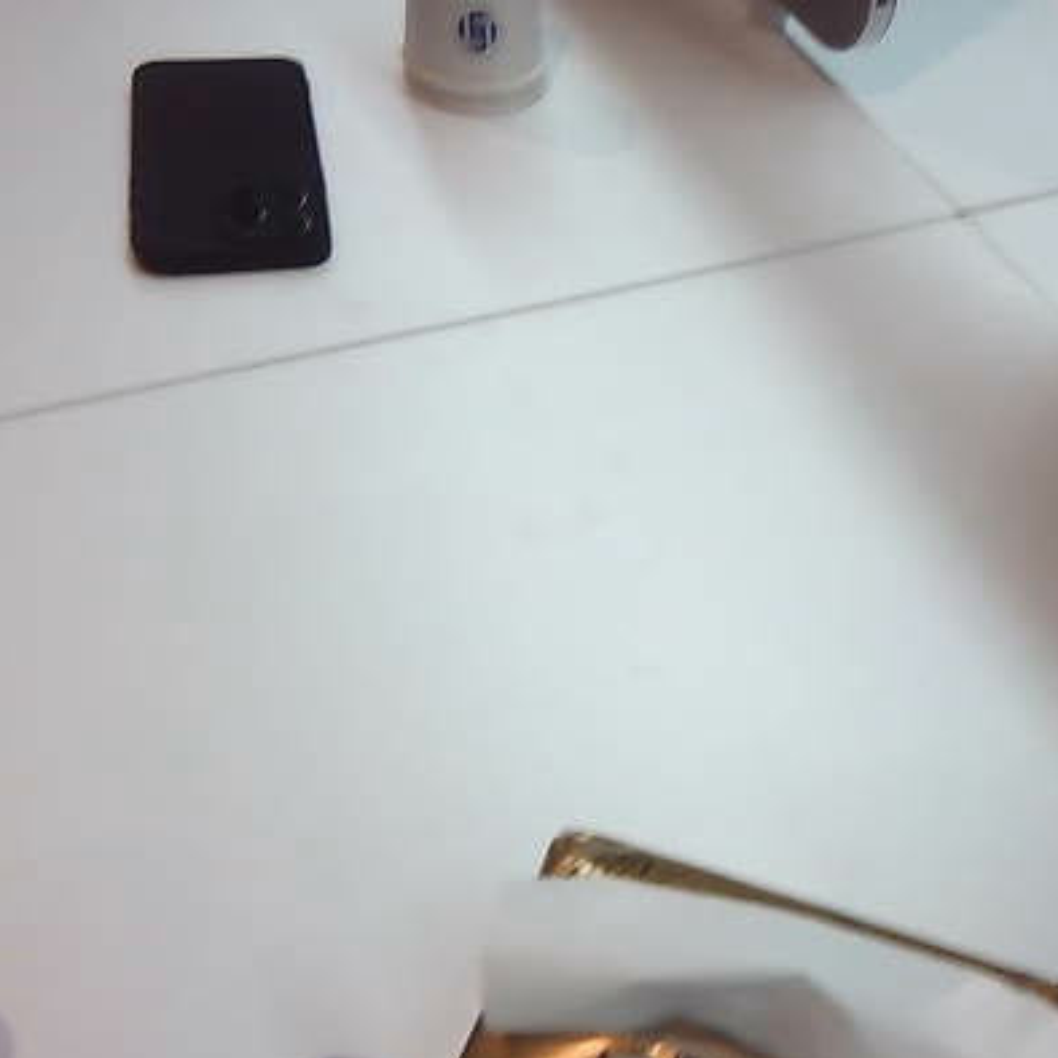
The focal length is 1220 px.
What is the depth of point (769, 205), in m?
0.586
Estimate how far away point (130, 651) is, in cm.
39.5
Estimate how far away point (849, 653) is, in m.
0.425
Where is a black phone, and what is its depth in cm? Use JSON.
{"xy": [226, 175], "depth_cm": 53.6}
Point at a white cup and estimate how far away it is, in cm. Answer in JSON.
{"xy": [471, 52], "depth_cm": 58.4}
